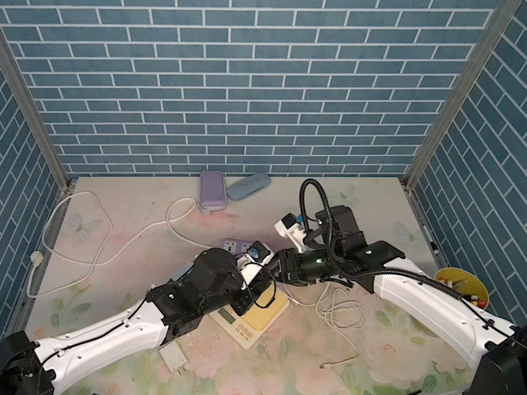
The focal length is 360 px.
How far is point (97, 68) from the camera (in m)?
0.959
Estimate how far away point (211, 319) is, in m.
0.914
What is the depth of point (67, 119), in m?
1.084
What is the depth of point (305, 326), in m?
0.912
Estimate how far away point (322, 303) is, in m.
0.946
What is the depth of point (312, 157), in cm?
120.0
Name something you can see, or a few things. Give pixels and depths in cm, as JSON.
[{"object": "beige short cable", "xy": [353, 358], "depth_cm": 85.6}]
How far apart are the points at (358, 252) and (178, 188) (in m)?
0.733
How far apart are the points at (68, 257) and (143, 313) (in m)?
0.585
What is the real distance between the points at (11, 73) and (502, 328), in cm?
114.1
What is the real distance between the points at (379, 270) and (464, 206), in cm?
61.0
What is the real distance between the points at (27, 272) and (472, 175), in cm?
126.5
